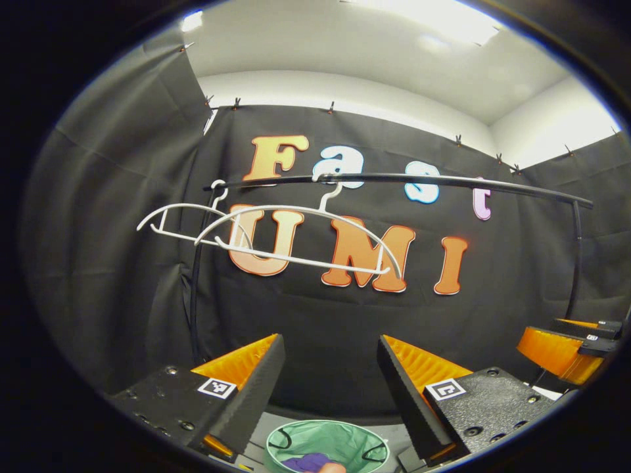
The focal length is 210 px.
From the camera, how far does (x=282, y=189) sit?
0.887 meters

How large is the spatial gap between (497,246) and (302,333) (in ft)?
3.569

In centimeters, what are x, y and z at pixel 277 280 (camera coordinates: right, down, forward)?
(-16.1, 20.4, 84.2)

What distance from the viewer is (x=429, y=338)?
74.6 cm

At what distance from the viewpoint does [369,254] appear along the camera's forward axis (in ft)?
2.673

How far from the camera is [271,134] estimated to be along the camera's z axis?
3.158 ft

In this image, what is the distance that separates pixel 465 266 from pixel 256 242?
97.0cm

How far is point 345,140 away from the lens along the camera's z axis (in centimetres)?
96.3

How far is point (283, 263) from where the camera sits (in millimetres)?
854

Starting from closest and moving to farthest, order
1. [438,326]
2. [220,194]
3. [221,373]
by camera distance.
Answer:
[221,373] < [220,194] < [438,326]

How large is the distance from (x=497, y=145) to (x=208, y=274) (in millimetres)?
3396

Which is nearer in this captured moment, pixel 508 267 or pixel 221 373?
pixel 221 373

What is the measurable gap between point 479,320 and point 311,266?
0.949 metres

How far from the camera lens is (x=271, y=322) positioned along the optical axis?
820mm

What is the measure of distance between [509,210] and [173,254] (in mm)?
1741

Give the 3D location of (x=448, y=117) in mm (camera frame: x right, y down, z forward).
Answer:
(1598, -1700, 1814)

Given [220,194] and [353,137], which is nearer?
[220,194]

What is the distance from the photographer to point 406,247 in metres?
0.817

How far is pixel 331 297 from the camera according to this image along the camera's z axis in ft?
2.651

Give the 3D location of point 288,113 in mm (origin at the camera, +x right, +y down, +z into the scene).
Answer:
(-172, -785, 997)

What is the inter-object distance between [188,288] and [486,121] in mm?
3735

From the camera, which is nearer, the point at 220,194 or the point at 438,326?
the point at 220,194

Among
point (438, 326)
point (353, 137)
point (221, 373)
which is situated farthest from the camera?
point (353, 137)
